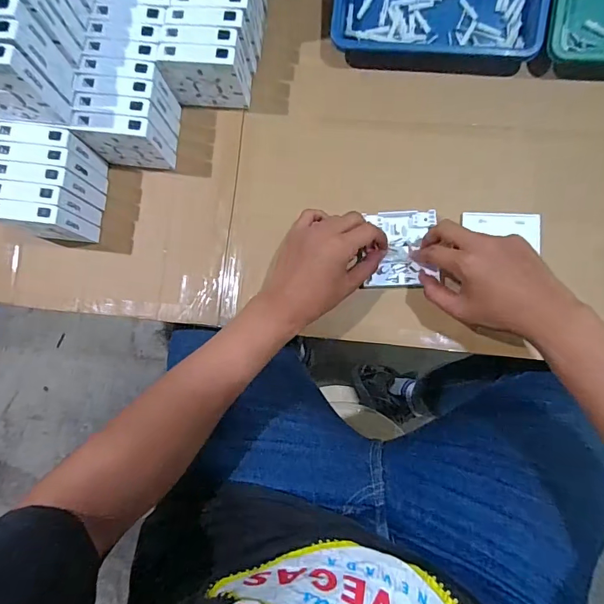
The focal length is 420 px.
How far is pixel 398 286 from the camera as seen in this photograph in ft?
1.589

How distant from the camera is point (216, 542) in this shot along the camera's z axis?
0.382m

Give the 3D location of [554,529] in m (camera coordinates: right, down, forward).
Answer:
(0.248, 0.224, 0.412)

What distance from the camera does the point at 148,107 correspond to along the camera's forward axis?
45.1cm

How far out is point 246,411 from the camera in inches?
18.10

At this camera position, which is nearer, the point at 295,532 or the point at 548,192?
the point at 295,532

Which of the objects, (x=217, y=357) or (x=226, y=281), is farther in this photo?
(x=226, y=281)

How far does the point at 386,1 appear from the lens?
1.647 ft

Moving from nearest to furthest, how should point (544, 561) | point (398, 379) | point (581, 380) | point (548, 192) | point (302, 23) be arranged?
1. point (581, 380)
2. point (544, 561)
3. point (548, 192)
4. point (302, 23)
5. point (398, 379)

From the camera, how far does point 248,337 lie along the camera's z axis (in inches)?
16.12

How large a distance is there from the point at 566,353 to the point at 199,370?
32.3cm

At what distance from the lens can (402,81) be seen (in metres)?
0.507

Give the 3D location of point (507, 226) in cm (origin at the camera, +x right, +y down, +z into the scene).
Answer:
(23.6, -8.7, 48.0)

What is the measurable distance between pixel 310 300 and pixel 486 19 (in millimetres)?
401

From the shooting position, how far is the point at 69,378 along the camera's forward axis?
1.291m

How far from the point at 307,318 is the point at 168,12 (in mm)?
367

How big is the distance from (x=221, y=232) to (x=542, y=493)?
17.90 inches

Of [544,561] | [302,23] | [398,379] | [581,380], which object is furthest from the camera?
[398,379]

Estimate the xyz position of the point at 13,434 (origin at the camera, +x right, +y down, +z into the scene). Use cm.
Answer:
(-87.0, 39.9, 126.3)

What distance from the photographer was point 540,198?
0.480 m

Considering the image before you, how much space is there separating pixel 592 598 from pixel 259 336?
140.4 cm

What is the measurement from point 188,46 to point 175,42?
0.64 inches
